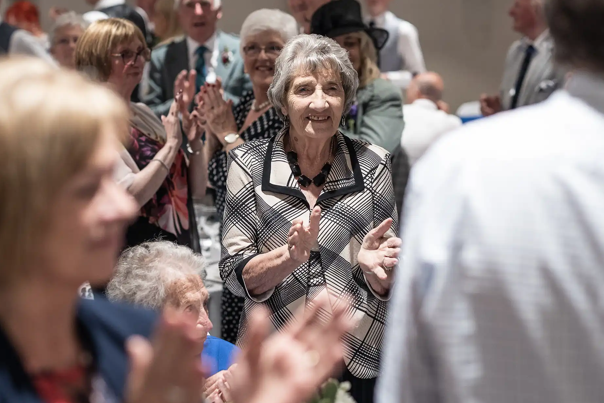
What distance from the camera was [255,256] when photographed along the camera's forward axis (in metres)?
2.49

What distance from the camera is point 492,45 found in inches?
352

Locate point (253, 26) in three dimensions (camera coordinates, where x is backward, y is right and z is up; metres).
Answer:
(-3.65, -0.22, 0.78)

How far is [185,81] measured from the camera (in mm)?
3454

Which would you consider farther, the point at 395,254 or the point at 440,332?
the point at 395,254

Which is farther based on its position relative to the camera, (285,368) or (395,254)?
(395,254)

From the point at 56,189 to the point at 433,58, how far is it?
8.41m

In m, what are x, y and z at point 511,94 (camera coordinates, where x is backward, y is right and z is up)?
(-5.21, 1.35, 0.69)

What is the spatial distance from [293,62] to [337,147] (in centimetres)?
32

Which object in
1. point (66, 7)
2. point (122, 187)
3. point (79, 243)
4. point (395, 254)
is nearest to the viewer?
point (79, 243)

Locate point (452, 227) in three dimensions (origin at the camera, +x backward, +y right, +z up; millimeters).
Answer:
(-1106, 205, -36)

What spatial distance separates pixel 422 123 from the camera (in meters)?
4.25

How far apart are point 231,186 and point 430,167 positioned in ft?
5.03

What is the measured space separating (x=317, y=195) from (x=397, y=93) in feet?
4.00

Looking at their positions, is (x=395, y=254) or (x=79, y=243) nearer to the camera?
(x=79, y=243)

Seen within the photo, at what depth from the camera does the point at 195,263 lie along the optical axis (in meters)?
2.53

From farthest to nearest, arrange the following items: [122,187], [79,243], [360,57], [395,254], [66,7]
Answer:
[66,7] → [360,57] → [122,187] → [395,254] → [79,243]

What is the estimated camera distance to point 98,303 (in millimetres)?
1141

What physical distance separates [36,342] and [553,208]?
69 centimetres

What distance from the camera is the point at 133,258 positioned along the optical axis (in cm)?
249

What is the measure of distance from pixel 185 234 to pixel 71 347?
2.21 meters

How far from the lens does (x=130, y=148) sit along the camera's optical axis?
313 centimetres

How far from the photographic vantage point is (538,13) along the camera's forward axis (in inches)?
206
